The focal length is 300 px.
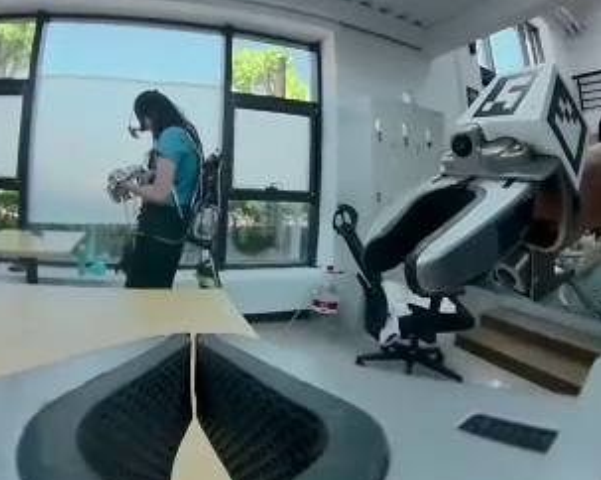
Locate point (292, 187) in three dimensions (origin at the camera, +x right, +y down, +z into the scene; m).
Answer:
(-0.061, -0.476, 2.762)

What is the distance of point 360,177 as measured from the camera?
2.38m

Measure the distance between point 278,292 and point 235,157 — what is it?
1.20 meters

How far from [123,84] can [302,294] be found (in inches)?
91.73

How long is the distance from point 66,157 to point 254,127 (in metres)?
1.63

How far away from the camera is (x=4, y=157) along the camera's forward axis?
1482 mm

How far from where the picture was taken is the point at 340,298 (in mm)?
2481

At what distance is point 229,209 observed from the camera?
2.50 meters

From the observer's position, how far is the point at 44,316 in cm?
54.5

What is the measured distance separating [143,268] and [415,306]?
1.48 meters

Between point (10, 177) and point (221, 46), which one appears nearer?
point (10, 177)

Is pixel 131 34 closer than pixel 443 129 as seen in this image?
Yes

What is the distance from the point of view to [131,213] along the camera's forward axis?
210.8 centimetres

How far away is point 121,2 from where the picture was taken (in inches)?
60.69

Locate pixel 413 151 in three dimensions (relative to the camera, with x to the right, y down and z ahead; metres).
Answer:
(0.926, -0.670, 2.420)

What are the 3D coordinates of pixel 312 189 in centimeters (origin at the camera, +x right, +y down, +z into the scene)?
(12.0, -46.6, 284.9)

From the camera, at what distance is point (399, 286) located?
1.99 metres

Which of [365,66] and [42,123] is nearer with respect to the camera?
[42,123]

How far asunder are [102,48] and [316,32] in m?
1.91

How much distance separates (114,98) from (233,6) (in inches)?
48.95

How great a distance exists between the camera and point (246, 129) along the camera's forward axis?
244.6 centimetres
